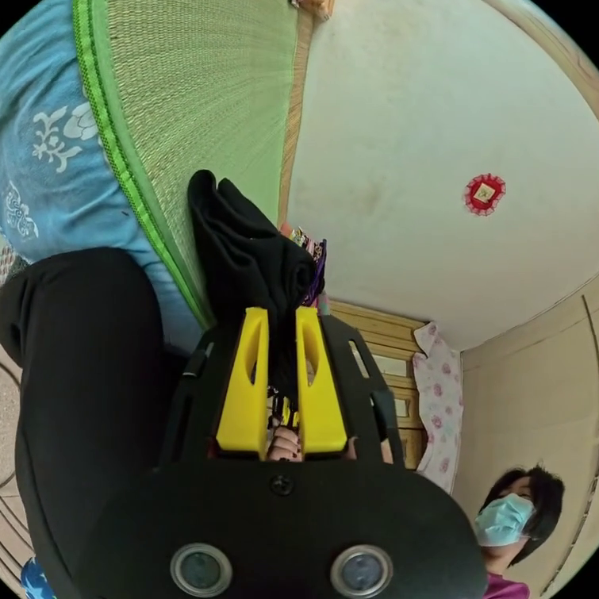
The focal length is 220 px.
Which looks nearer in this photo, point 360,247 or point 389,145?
point 389,145

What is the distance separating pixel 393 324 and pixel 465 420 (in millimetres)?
1835

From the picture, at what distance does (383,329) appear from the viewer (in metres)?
2.900

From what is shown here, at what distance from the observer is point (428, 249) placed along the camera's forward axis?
1999 millimetres

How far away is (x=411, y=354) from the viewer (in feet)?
9.249

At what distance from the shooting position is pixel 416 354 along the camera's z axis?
2.821 m

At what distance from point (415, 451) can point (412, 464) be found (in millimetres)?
174

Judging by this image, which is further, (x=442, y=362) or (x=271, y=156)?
(x=442, y=362)

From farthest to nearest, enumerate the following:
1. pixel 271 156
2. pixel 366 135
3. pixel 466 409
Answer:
pixel 466 409 → pixel 366 135 → pixel 271 156

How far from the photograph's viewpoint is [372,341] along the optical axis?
2753 mm

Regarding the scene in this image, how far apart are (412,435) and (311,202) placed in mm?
2838

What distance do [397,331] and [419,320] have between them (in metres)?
0.468

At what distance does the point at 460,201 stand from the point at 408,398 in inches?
90.38

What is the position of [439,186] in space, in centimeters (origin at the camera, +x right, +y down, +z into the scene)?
(111.2, -90.1, 146.7)

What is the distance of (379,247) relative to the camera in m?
2.114

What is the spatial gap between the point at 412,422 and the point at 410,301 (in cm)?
154.0

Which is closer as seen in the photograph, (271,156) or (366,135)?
(271,156)

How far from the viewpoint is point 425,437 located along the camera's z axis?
88.50 inches

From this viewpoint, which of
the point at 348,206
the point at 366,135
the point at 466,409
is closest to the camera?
the point at 366,135

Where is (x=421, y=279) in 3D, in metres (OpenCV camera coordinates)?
(1.398, -0.243, 2.355)

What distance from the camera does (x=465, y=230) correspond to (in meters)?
1.723

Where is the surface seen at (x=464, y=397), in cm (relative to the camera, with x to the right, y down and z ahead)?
(254.2, 140.4, 266.1)

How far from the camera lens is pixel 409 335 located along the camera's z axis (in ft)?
9.665
